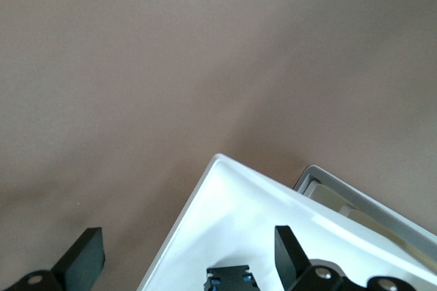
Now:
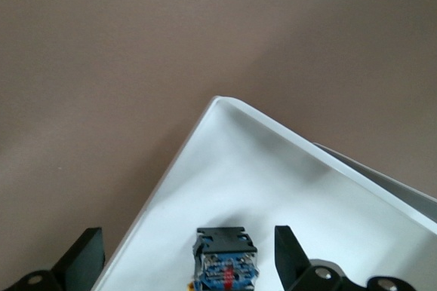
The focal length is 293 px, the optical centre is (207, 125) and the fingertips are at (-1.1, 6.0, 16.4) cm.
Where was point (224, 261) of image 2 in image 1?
out of view
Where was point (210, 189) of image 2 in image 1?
[217, 235]
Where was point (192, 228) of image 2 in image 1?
[203, 270]
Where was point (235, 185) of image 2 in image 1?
[239, 229]
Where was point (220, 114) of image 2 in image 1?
[222, 171]
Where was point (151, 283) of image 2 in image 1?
out of view
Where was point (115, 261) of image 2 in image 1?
out of view
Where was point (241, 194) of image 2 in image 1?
[244, 237]
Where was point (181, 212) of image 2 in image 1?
[192, 256]
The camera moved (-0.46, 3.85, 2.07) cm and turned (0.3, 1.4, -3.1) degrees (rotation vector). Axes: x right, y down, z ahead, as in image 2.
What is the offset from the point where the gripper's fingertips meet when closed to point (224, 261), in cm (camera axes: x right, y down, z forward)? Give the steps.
In image 1: out of view, so can't triangulate
Depth by eye ≈ 16.8 cm
Right of the camera = (x - centre x) * depth / focal length = (224 - 207) * 16.8 / 293 = 1.0 cm
Down from the camera = (y - centre y) * depth / focal length = (261 - 125) * 16.8 / 293 = 7.8 cm
From the fingertips = (right, down, depth) - fingertips = (1.0, 7.8, 16.8) - (-1.1, 6.0, 16.4) = (2.1, 1.8, 0.4) cm
If I closed now, would that point be between the fingertips? no
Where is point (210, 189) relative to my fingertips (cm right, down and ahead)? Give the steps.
In image 1: (217, 235)
Lens distortion: small
Corrected for the turn = (217, 235) rotated by (-0.3, -1.4, 3.1) degrees = (204, 237)
Disparity in y = 237 - 189 = 48 px
Pixels from centre = 237 - 125 = 112 px
Depth = (focal length * move down - pixels from centre * move ahead) / disparity = (293 * 3.85 - 112 * 2.07) / 48 = (1128.05 - 231.84) / 48 = 896.21 / 48 = 18.7 cm
Right of the camera = (x - centre x) * depth / focal length = (210 - 207) * 18.7 / 293 = 0.2 cm
Down from the camera = (y - centre y) * depth / focal length = (189 - 125) * 18.7 / 293 = 4.1 cm
From the fingertips = (right, down, depth) - fingertips = (0.2, 4.1, 18.7) - (-1.1, 6.0, 16.4) = (1.3, -1.9, 2.3) cm
If I closed now, would that point be between the fingertips? no
